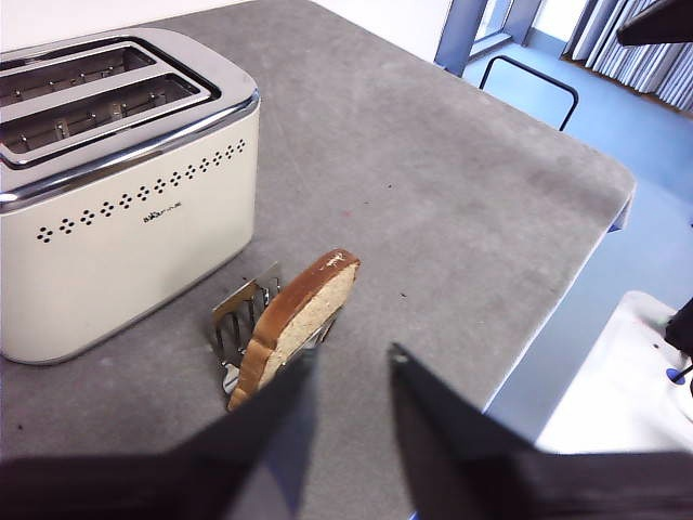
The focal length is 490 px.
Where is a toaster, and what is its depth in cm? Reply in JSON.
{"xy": [120, 196], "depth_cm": 32.6}
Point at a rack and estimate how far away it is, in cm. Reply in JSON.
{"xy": [242, 309], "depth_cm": 46.6}
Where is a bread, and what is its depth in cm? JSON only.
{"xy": [309, 309], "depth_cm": 32.6}
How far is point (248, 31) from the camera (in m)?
0.890
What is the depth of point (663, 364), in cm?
51.9
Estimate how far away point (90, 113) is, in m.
0.356
